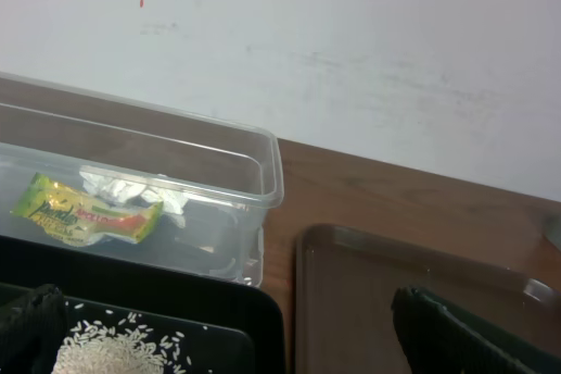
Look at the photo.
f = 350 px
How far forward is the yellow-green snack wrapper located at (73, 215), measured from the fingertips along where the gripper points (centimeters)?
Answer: 16.8 cm
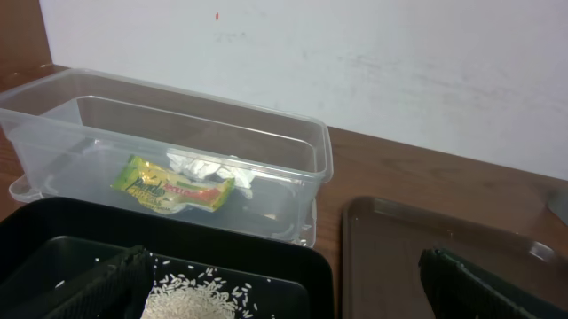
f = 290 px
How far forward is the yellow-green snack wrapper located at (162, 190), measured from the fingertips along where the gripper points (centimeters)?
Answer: 16.9 cm
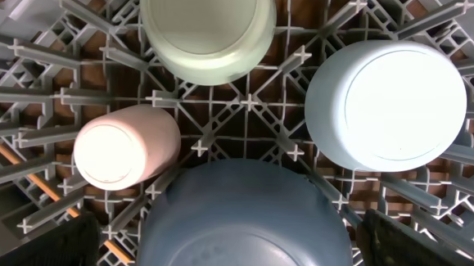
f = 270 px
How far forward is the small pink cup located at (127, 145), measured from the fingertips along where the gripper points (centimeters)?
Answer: 10.2 cm
